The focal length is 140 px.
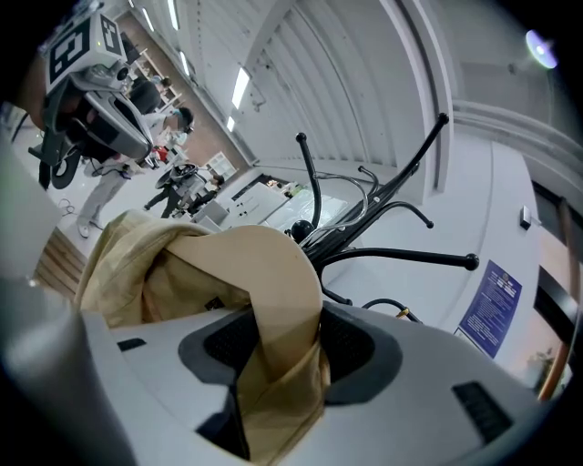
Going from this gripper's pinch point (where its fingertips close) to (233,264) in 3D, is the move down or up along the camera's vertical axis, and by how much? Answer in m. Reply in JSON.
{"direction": "up", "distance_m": 0.032}

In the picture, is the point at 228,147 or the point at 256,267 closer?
the point at 256,267

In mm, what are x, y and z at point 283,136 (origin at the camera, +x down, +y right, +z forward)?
(-1926, -140, 2370)

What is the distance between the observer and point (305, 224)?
0.126m

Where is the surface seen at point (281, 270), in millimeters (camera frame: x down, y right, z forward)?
(24, -6, 89)

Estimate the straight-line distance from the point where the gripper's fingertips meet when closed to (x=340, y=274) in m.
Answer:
0.768

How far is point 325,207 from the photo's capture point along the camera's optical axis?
0.624 m

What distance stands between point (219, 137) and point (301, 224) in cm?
587.3

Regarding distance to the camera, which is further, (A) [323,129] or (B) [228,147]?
(B) [228,147]

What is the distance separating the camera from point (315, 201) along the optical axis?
9.65 inches

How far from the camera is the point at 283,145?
8.552ft

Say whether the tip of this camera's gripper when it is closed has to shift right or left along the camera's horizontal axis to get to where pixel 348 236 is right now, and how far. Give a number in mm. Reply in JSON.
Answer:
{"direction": "right", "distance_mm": 110}

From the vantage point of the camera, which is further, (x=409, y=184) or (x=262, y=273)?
(x=409, y=184)

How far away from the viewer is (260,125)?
2.627m

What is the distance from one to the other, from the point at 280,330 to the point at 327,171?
6.553ft

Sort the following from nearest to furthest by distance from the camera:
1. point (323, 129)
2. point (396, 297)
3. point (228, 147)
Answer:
point (396, 297) → point (323, 129) → point (228, 147)

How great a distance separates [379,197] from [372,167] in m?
1.385

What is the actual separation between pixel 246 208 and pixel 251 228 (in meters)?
1.154

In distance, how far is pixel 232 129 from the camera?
137.68 inches

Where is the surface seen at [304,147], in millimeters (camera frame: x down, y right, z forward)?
(-169, 27, 240)

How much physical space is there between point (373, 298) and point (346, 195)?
3.376 ft

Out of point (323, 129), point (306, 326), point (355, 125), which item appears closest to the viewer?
point (306, 326)

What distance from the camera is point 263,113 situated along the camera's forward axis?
7.153 ft

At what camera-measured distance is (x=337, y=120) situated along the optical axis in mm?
1210

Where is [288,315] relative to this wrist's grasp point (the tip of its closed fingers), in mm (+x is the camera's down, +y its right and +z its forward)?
(-1, 5, -26)

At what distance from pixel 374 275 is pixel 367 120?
4.317 ft

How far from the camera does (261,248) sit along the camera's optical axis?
9.5 cm
